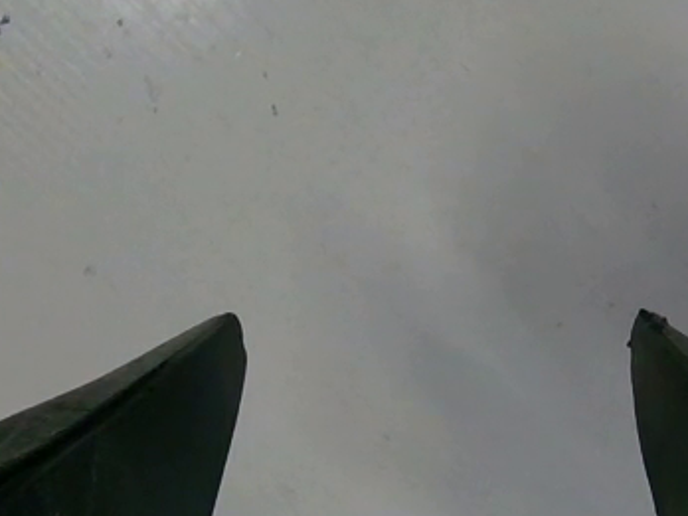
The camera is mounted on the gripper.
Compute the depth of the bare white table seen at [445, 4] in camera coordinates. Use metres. around 0.203 metres
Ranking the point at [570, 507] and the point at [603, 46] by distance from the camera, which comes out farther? the point at [570, 507]
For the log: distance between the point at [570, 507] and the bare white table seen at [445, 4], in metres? around 0.173 metres
